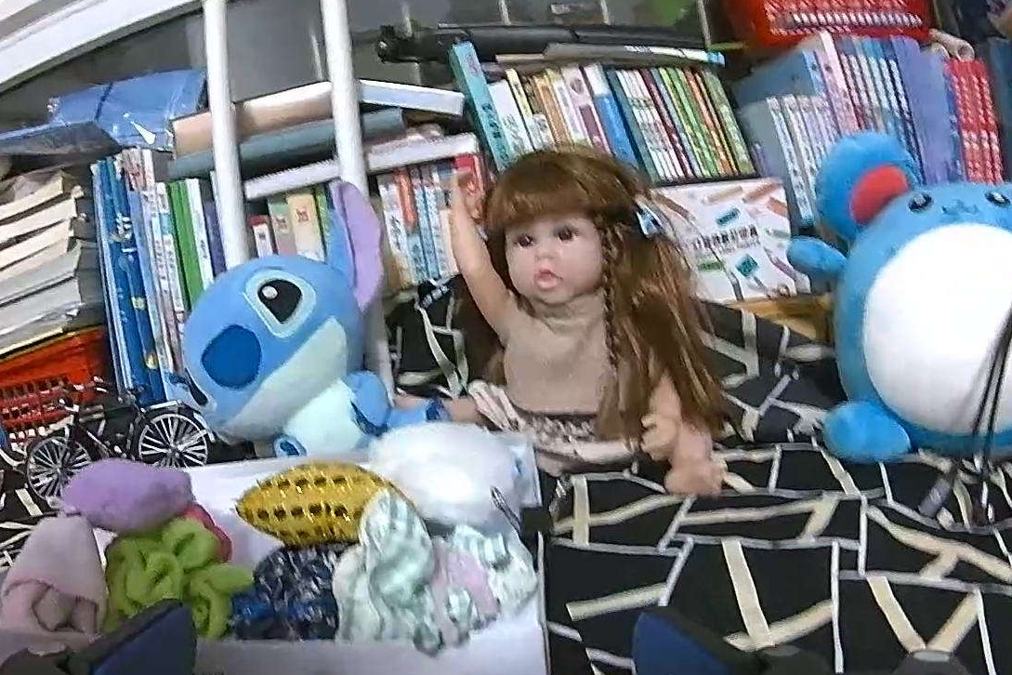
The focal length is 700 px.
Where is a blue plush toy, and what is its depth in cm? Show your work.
Position in the image: (271, 340)
Endpoints: (188, 372), (362, 310)
Span in pixels = √((362 − 188)² + (372 − 310)²) = 185 px
Real span ≈ 13.1 cm
Depth = focal length × real span ÷ span in pixels = 700 × 13.1 ÷ 185 = 49.6 cm
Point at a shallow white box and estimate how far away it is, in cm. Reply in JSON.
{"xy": [504, 663], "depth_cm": 24.7}
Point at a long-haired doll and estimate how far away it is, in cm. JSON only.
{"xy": [576, 277], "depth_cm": 42.4}
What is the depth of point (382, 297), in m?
0.547
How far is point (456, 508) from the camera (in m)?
0.340
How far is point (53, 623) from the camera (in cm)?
28.5
